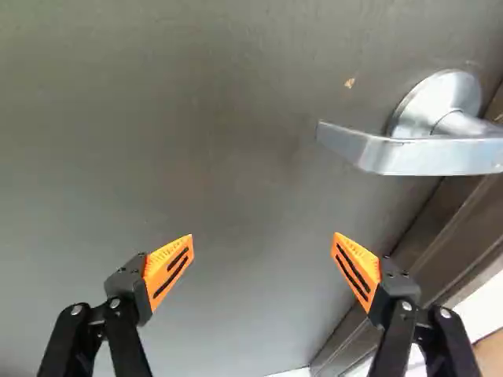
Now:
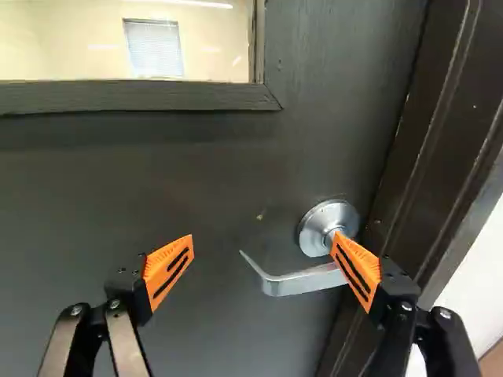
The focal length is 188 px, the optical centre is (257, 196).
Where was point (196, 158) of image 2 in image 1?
out of view
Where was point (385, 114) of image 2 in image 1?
out of view
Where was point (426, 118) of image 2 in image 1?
out of view
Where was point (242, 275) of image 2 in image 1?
[305, 179]
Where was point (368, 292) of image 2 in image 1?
on the gripper
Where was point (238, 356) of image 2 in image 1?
[278, 284]
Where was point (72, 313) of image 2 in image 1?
on the gripper
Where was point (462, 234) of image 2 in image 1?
out of view
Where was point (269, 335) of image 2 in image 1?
[316, 265]
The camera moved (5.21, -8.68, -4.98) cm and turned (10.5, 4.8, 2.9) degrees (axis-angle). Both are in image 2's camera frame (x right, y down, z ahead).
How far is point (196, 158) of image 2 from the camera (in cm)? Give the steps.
Match in image 1: out of view, so can't triangulate
Depth by eye ~ 16.9 cm
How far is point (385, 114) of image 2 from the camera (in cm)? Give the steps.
Match in image 1: out of view, so can't triangulate
Depth by eye ~ 19.6 cm
